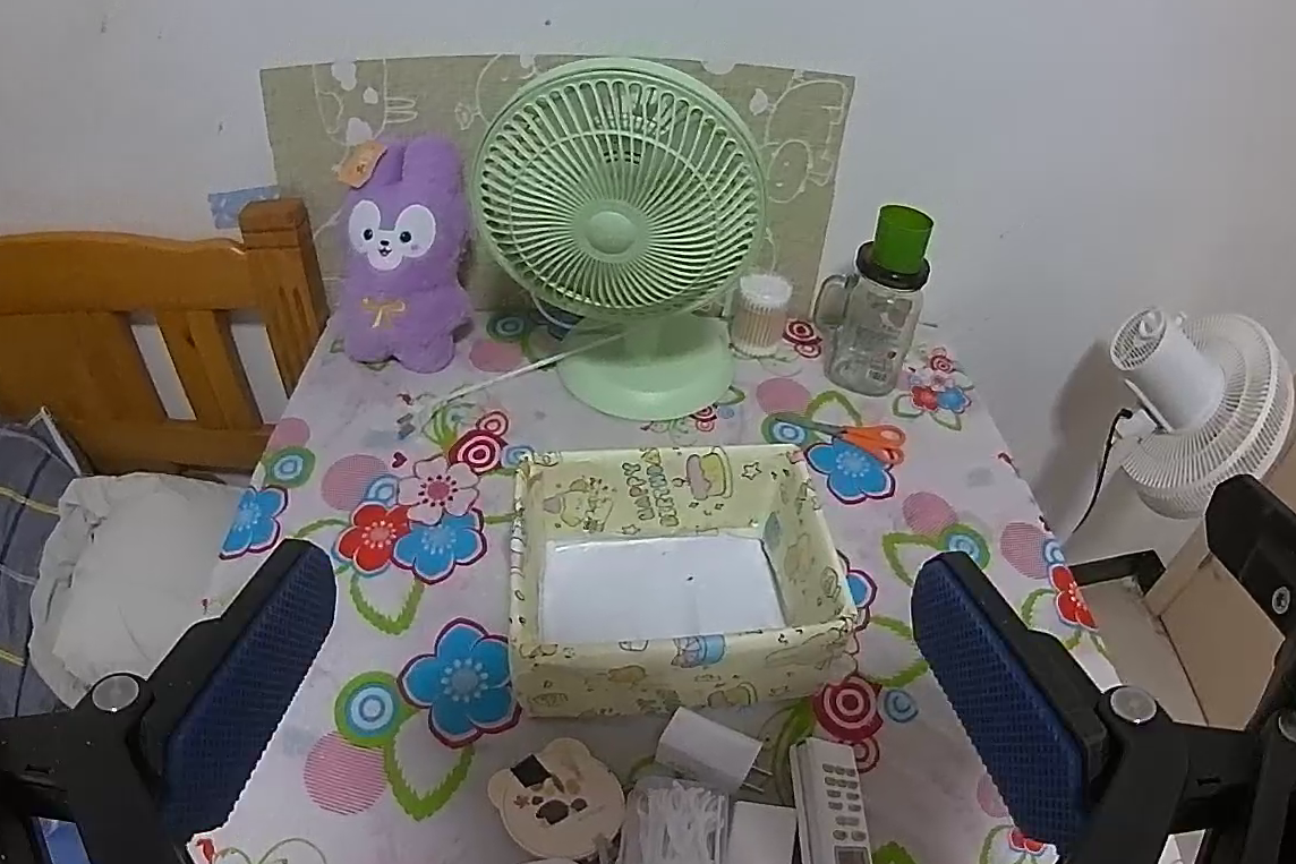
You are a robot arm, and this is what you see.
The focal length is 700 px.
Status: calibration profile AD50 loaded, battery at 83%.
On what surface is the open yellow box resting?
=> A table with a floral covering
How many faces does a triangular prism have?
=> A triangular prism has five faces.
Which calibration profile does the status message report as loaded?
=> Profile AD50
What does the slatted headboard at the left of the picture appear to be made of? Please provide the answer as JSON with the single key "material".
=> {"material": "wood"}
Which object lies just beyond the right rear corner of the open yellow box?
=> It is a pair of scissors with orange handles.
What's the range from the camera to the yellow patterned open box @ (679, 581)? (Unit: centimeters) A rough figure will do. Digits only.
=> 49
